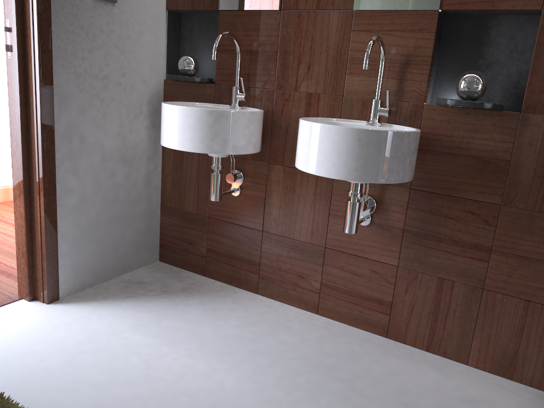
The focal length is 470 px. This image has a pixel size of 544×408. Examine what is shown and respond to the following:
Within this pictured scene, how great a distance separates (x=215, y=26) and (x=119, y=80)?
1.74ft

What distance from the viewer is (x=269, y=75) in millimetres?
2012

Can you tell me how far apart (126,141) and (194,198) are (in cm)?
42

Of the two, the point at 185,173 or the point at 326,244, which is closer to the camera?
the point at 326,244

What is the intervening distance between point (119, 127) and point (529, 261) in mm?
1743

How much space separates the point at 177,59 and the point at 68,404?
1.64 m

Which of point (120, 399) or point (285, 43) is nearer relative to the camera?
point (120, 399)

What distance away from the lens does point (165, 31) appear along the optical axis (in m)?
2.26

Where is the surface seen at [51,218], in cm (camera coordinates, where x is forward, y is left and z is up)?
(192, 90, -6)

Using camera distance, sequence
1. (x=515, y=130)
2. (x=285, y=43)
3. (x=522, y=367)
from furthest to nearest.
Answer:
(x=285, y=43) → (x=522, y=367) → (x=515, y=130)

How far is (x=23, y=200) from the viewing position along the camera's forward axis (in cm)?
188

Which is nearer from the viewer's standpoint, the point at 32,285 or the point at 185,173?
the point at 32,285

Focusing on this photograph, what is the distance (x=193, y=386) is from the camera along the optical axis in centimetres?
154

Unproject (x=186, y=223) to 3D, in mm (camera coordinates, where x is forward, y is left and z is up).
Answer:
(2397, 437, -101)

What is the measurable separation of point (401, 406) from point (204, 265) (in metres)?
1.20

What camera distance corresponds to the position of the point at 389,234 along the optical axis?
1.86 metres

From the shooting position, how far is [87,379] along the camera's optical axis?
153 centimetres

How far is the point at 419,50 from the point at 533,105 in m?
0.43

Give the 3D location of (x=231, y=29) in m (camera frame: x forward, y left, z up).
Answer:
(2.07, 0.18, 0.77)

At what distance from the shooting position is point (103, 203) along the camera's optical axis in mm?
2135

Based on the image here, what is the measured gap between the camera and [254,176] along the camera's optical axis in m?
2.14

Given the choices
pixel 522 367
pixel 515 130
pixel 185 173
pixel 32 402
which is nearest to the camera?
pixel 32 402

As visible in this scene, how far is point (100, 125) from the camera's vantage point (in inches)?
80.2
